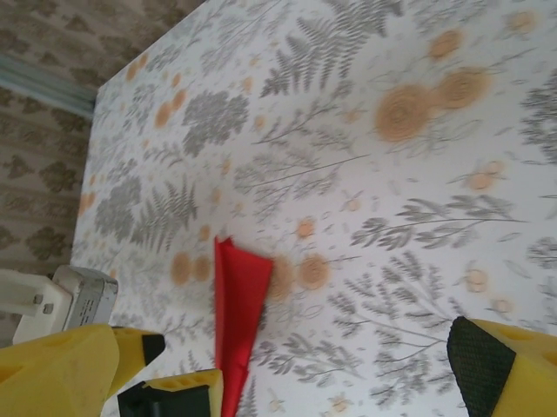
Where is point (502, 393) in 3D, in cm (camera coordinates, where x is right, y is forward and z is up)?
(4.8, 7.3, -4.0)

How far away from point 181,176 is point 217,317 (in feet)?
0.644

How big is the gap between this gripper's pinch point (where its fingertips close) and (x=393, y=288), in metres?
0.163

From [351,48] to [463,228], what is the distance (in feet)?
0.604

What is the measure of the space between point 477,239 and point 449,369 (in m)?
0.081

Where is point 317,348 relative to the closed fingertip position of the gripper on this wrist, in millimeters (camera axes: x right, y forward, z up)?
(27, 172, -75)

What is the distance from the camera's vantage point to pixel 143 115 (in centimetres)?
54.5

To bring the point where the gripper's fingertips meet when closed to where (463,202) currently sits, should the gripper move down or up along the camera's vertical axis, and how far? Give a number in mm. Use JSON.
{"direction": "up", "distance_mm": 39}

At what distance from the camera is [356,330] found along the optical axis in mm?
247

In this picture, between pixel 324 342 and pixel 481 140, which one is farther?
pixel 324 342

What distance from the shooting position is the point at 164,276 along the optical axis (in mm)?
418

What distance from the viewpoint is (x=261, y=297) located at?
0.304 metres

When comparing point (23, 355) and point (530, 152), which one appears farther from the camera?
point (530, 152)

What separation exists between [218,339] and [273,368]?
0.060 metres

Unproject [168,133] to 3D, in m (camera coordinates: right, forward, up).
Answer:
(-0.160, 0.481, 0.106)

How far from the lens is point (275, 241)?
31.3 centimetres

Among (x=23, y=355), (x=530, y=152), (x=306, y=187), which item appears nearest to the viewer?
(x=23, y=355)

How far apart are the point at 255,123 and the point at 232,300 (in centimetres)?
18.3

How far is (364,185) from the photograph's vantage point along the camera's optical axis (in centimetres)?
26.6

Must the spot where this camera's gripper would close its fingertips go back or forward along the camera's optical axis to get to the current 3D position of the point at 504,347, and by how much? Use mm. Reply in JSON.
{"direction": "back", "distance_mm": 21}

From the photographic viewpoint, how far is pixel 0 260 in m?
0.625

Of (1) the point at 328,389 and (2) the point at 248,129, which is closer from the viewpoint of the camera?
(1) the point at 328,389

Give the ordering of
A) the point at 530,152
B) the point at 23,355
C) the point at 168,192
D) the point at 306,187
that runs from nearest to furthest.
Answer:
the point at 23,355, the point at 530,152, the point at 306,187, the point at 168,192

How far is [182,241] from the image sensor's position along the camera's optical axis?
1.341ft

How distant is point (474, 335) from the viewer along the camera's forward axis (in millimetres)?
82

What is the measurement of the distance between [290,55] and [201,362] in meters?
0.329

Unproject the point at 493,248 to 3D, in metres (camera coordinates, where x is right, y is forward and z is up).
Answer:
(0.127, 0.202, -0.024)
